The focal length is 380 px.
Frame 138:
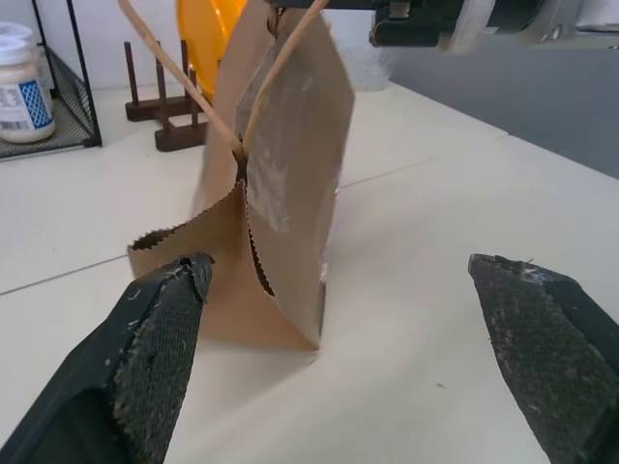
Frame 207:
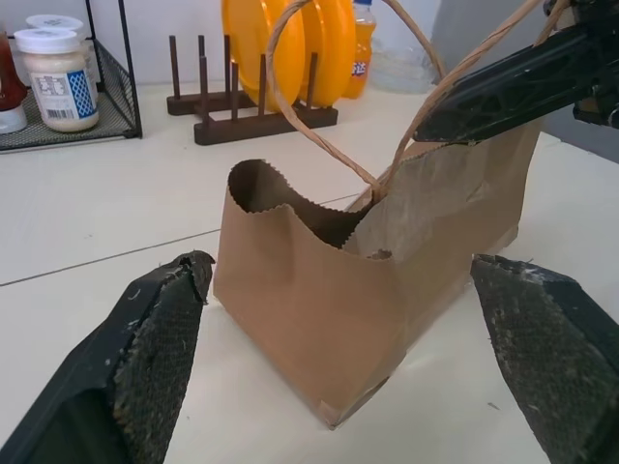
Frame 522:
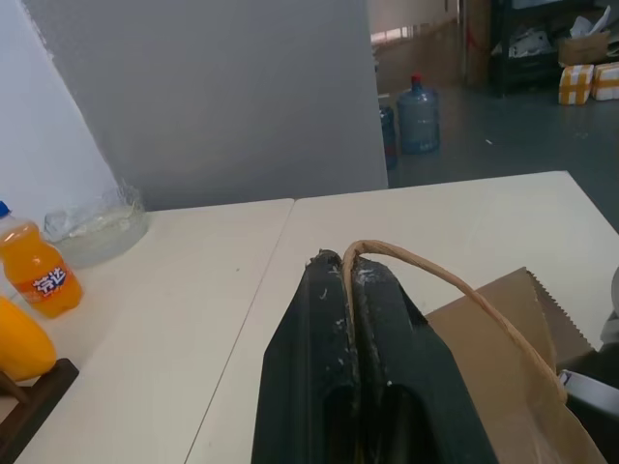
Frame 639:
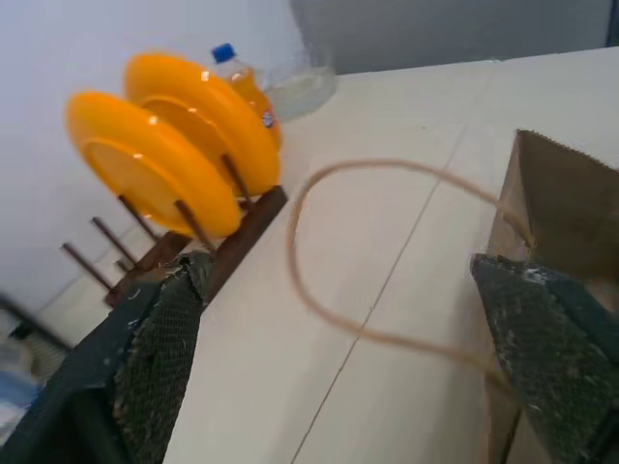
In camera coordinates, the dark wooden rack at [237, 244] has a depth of 42.4 cm.
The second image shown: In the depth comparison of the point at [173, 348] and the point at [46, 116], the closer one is the point at [173, 348].
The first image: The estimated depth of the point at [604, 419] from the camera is 6.0 cm.
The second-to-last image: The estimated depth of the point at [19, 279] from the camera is 48.1 cm.
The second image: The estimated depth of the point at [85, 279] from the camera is 26.8 cm.
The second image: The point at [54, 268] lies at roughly 27.2 cm from the camera.
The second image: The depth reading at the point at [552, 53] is 13.7 cm.
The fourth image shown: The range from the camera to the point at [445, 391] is 25.5 cm.
